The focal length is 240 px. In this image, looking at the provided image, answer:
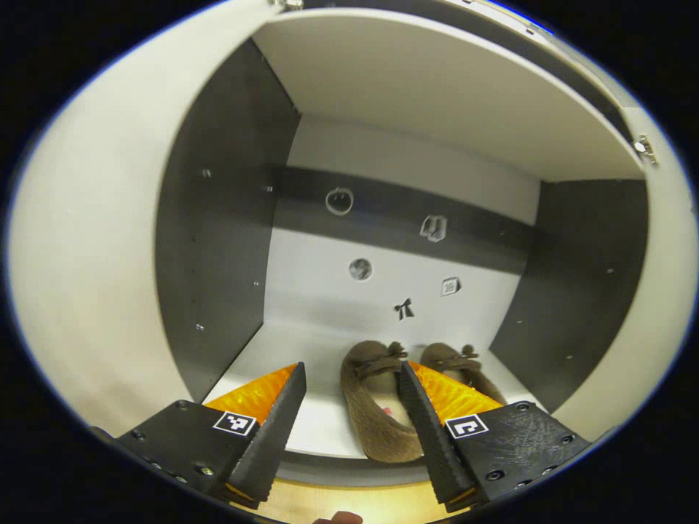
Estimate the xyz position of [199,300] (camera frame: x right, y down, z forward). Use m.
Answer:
(-0.142, 0.040, 0.185)

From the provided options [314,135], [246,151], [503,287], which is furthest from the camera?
[503,287]

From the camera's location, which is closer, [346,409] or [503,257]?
[346,409]

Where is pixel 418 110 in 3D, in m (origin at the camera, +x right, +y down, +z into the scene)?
(0.088, -0.231, 0.238)

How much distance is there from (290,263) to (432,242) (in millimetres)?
229

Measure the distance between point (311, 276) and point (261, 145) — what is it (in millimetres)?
234

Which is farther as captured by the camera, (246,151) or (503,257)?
(503,257)

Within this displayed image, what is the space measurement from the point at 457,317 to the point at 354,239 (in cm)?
25.6

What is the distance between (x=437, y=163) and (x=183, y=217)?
34.0 centimetres

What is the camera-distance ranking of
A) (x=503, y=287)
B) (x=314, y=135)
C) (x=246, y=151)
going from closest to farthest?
(x=246, y=151) → (x=314, y=135) → (x=503, y=287)

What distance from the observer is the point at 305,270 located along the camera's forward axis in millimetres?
368

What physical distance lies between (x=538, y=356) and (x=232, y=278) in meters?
0.479

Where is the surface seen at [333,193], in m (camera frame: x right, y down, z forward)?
(-0.025, -0.114, 0.328)

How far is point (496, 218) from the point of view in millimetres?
335

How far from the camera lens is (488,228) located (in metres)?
0.341

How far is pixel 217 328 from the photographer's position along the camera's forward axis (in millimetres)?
228

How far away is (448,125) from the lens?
25.7 cm

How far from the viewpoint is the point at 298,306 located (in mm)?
389

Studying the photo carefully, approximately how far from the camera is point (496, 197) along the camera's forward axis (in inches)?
12.76

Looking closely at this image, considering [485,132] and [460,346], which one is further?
[460,346]

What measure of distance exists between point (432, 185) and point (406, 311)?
242 mm

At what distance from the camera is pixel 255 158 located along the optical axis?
0.760ft

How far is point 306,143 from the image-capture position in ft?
0.997
